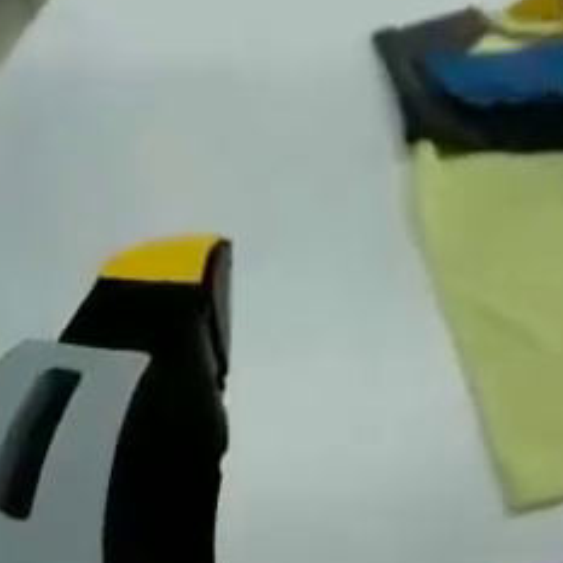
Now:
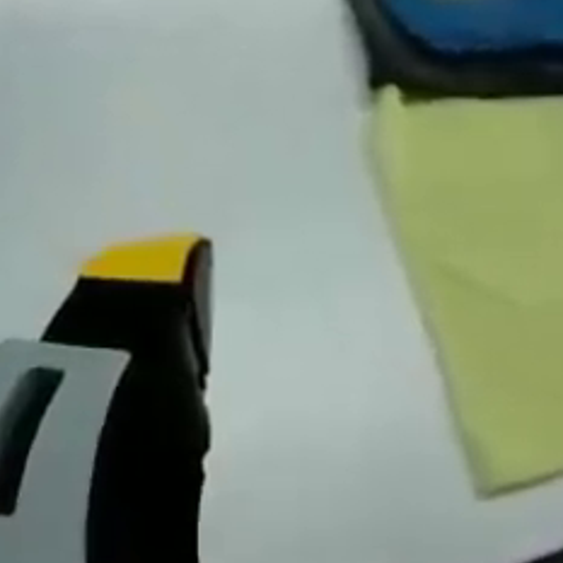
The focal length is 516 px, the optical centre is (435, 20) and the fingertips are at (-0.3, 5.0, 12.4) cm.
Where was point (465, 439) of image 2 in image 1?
[496, 461]
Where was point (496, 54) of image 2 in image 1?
[526, 110]
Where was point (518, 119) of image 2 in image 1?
[548, 172]
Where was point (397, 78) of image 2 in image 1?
[432, 133]
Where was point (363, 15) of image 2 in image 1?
[398, 73]
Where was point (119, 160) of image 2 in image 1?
[159, 202]
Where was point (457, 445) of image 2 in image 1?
[488, 467]
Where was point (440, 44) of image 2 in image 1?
[473, 100]
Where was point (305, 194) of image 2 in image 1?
[344, 240]
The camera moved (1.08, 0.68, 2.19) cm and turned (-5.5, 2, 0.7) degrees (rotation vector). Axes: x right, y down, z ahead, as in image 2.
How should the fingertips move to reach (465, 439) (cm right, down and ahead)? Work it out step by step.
Match in image 1: (496, 461)
Lens distortion: too large to triangulate
Depth ≈ 15.6 cm
Right of the camera ≈ 1.2 cm
Down from the camera ≈ 16.9 cm
From the fingertips = (right, down, depth) - fingertips = (1.2, 16.9, 15.6) - (-0.3, 5.0, 12.4) = (1.5, 11.9, 3.2) cm
Between the fingers? no
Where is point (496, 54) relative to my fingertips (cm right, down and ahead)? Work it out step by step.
Match in image 1: (526, 110)
Lens distortion: small
With the camera's turn undone = (526, 110) rotated by (5.5, -2, -0.7) degrees = (507, 58)
Shift in x = 507 - 496 = 11 px
Pixels from centre = 507 - 435 = 72 px
Depth = (focal length × move right - pixels from centre × move ahead) / shift = (516 × 1.08 - 72 × 2.19) / 11 = (557.28 - 157.68) / 11 = 399.6 / 11 = 36.3 cm
Right of the camera = (x - centre x) × depth / focal length = (496 - 435) × 36.3 / 516 = 4.3 cm
Down from the camera = (y - centre y) × depth / focal length = (54 - 20) × 36.3 / 516 = 2.4 cm
From the fingertips = (right, down, depth) - fingertips = (4.3, 2.4, 36.3) - (-0.3, 5.0, 12.4) = (4.6, -2.6, 23.9) cm
Between the fingers? no
